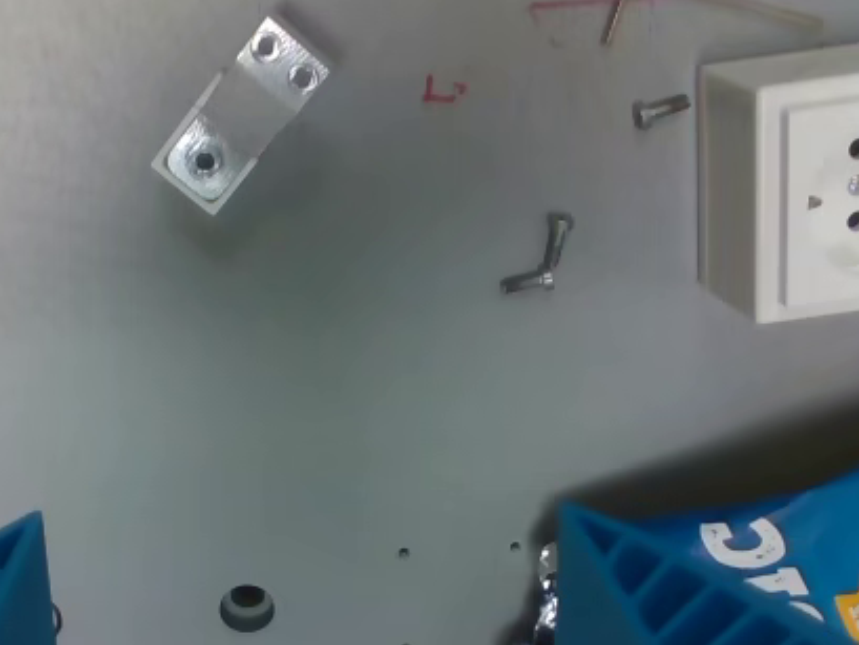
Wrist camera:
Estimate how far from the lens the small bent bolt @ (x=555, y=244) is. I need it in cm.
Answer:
Somewhere near 34.0 centimetres.
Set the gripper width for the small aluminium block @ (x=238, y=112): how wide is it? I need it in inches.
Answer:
Around 0.8 inches, I'd say.
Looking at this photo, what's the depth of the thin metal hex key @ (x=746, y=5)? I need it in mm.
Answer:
It's roughly 316 millimetres from the lens.
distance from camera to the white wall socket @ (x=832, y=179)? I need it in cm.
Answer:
The depth is 30.3 centimetres.
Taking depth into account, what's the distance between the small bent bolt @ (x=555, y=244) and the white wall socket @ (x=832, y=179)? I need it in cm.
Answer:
I get 6.8 centimetres.
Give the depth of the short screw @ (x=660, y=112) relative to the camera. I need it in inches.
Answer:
About 12.8 inches.
